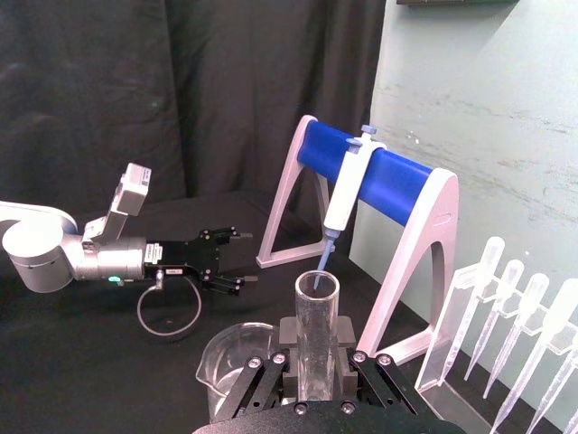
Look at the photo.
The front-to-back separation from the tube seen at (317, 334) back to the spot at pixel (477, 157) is 60.4cm.
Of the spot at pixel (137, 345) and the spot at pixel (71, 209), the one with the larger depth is the spot at pixel (71, 209).
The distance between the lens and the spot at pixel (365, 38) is 83.2cm.
